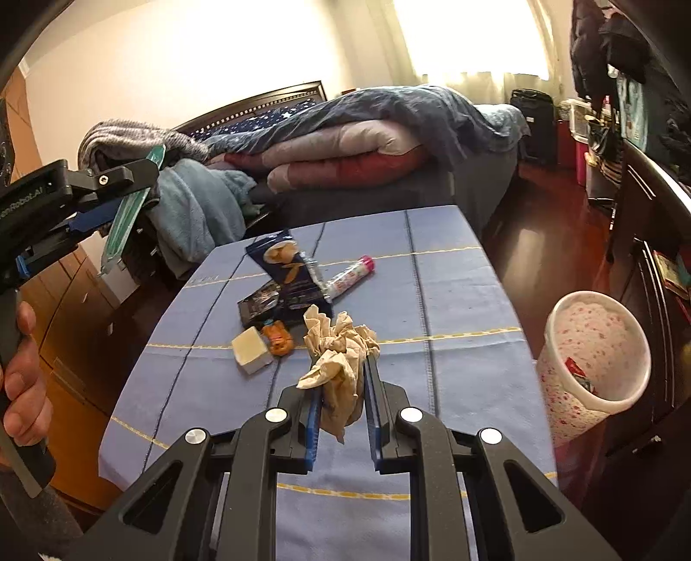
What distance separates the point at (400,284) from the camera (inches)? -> 13.2 inches.
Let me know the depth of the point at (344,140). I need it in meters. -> 0.552 meters.
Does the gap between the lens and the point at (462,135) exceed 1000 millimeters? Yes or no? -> No.
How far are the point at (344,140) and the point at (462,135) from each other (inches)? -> 13.8 inches.
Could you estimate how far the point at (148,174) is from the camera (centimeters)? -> 10.9 centimeters.
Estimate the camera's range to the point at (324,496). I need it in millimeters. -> 171 millimeters.
